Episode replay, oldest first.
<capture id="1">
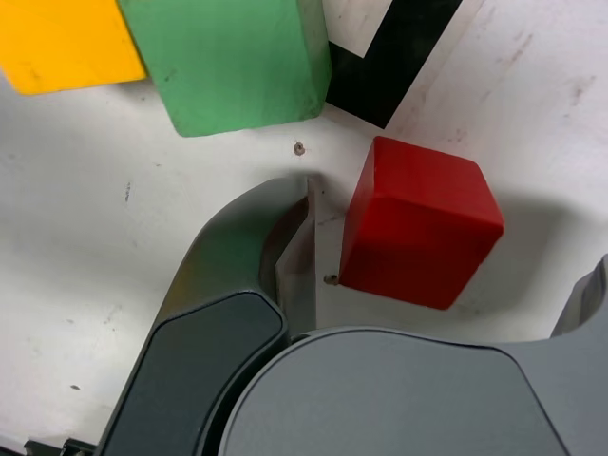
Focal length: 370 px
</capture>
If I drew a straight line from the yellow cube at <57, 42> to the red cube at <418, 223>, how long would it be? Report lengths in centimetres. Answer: 10.1
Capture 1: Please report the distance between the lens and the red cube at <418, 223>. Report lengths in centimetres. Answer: 9.7
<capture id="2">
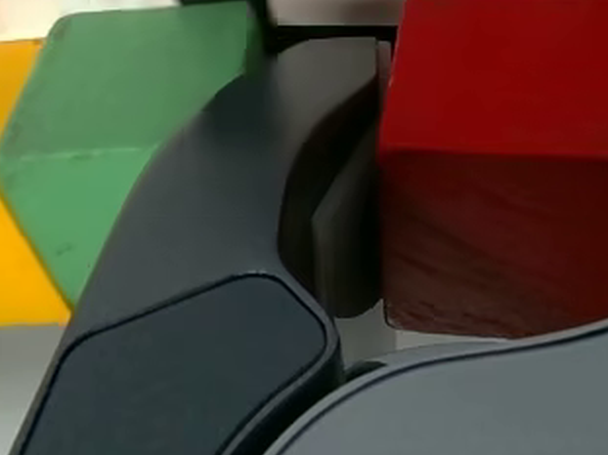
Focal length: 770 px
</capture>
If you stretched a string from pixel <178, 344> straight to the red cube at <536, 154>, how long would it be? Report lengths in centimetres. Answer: 4.7
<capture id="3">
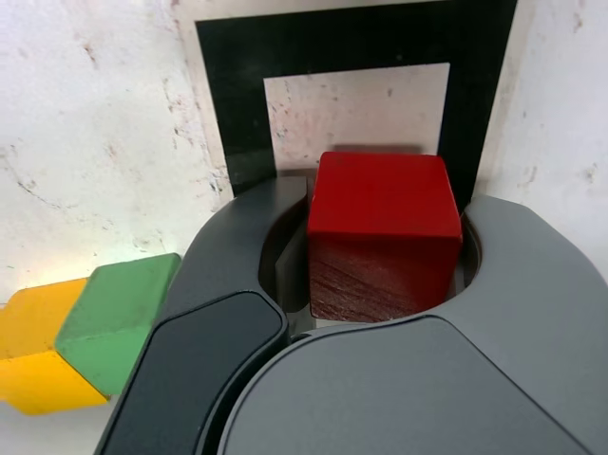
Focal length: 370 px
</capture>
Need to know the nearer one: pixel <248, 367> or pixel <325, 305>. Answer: pixel <248, 367>
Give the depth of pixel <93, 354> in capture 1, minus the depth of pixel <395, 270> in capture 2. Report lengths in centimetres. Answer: 15.4
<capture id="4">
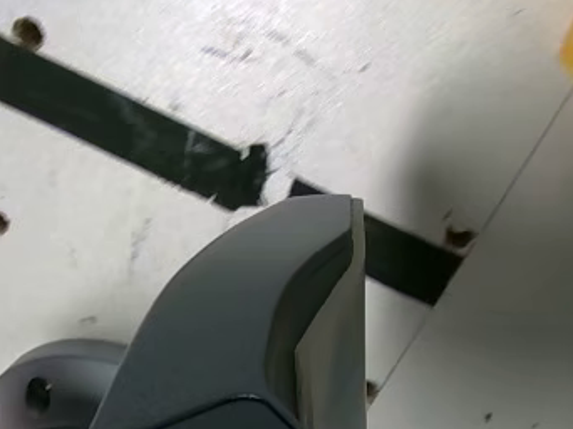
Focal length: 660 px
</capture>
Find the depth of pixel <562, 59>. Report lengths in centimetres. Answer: 16.2
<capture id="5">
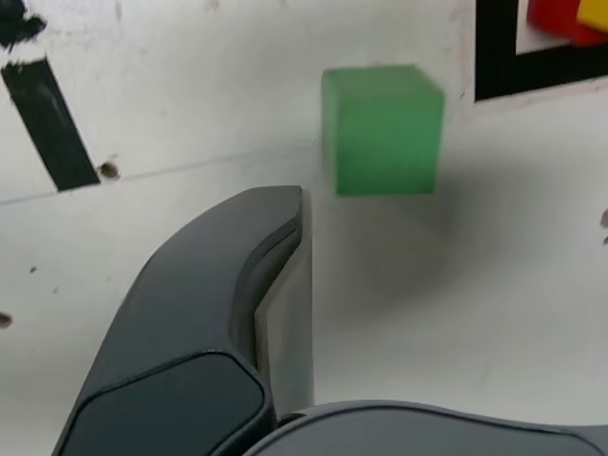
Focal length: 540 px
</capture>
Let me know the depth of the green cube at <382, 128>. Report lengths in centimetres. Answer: 19.6
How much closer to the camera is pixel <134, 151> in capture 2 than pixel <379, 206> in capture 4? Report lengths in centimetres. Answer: 6.9
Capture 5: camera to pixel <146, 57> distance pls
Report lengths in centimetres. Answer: 21.4
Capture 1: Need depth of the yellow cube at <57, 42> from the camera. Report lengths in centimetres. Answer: 9.1
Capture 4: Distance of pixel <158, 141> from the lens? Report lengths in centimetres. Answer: 20.2
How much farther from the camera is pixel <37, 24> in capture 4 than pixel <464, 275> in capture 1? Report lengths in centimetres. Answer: 9.5
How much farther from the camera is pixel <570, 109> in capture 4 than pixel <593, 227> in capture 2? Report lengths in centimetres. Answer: 7.3
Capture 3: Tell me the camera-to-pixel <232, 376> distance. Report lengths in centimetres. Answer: 6.2
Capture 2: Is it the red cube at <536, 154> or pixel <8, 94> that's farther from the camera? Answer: pixel <8, 94>
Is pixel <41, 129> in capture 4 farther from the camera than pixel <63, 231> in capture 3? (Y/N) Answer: Y
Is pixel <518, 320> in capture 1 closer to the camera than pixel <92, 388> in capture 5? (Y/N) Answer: N
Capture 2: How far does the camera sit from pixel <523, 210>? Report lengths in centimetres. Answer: 9.6
